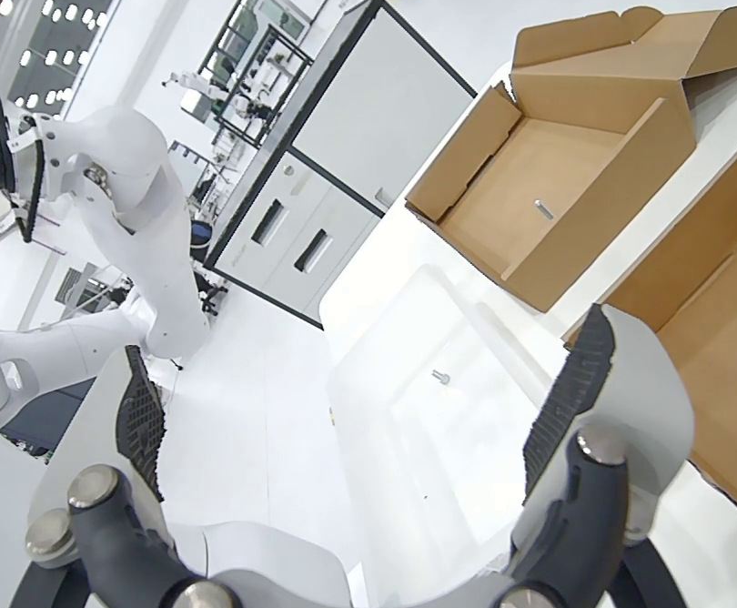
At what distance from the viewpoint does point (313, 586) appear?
0.488m

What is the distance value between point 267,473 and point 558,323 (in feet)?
7.088

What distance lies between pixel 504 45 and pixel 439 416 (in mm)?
2674

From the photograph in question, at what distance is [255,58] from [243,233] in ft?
14.354

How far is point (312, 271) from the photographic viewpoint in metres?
1.229

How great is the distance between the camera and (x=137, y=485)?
77 millimetres

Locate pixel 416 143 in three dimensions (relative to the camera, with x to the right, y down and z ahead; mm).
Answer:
(110, -404, 1116)

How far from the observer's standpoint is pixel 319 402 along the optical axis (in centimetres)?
214.0

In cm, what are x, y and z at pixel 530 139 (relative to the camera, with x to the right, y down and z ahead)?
(22.3, -23.0, 61.4)

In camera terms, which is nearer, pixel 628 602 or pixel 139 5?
pixel 628 602

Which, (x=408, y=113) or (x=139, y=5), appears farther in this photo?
(x=139, y=5)

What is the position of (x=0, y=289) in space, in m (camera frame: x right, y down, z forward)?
(-4.299, -0.163, 4.970)

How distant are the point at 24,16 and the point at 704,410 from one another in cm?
649.5

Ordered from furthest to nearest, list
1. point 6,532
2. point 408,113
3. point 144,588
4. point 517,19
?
point 517,19, point 408,113, point 6,532, point 144,588

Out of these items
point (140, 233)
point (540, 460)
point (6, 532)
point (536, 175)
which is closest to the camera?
point (540, 460)

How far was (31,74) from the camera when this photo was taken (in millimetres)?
4835

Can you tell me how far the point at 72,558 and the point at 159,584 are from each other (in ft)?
0.072

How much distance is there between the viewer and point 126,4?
184.35 inches

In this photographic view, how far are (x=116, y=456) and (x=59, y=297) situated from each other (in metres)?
6.228

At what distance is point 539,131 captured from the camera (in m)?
0.607

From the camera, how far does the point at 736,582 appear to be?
227 mm

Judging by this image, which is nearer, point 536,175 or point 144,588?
point 144,588

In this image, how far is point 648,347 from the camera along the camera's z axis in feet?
0.273
